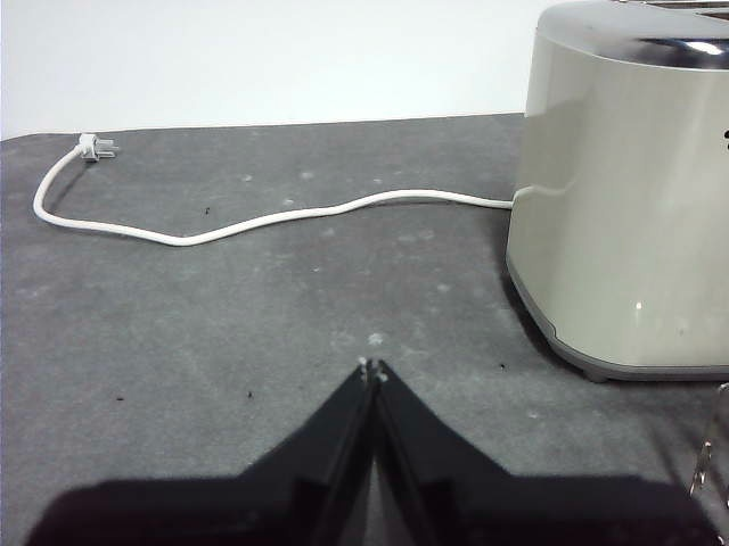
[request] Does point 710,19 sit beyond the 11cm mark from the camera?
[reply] Yes
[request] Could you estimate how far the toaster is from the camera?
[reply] Approx. 23.2cm
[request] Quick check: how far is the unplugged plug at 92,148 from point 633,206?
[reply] Approx. 59.2cm
